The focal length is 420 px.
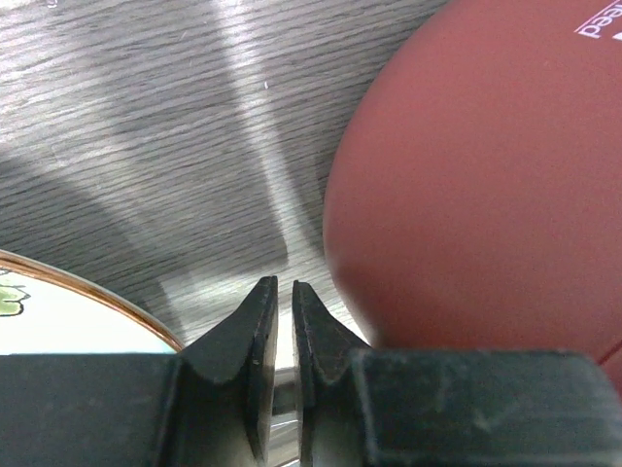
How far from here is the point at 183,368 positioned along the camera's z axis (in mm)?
37

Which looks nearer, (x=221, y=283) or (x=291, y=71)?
(x=291, y=71)

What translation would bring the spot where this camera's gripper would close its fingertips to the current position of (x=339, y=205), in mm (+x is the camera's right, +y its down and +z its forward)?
(18, -27, -30)

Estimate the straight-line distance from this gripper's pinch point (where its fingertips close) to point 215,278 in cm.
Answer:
2.5

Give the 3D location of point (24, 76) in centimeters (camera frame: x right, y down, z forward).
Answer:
(-6.3, -3.5, 8.9)

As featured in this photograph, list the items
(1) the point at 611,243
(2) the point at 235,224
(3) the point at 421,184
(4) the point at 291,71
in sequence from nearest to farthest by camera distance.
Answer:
(1) the point at 611,243 → (3) the point at 421,184 → (4) the point at 291,71 → (2) the point at 235,224

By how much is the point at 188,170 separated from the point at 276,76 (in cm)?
3.6

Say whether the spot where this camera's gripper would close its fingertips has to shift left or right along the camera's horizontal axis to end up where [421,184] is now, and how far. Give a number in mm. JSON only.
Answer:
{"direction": "right", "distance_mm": 34}

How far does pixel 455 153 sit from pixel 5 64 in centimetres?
9.8

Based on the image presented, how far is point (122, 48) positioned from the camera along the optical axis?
0.309 ft

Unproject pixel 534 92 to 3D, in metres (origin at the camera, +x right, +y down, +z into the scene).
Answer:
(0.042, -0.027, 0.082)

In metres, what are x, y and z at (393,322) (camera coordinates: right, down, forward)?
(0.019, 0.021, 0.099)

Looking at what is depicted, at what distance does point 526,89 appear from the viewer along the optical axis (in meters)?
0.083

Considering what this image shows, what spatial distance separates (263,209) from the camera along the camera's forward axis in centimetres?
14.0

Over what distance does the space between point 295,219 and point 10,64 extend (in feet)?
0.300

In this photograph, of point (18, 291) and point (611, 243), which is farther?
point (18, 291)

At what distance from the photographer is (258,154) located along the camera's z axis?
12.6cm

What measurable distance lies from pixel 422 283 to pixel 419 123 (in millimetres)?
37

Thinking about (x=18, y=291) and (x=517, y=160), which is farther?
(x=18, y=291)

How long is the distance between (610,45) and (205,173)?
9.8cm

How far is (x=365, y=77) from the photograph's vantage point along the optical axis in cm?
12.5

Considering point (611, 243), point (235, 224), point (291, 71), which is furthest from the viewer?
point (235, 224)

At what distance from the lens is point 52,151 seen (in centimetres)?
10.1

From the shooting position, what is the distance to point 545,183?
0.247ft

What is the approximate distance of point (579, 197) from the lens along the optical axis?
0.071 metres

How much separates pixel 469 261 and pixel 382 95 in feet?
0.166
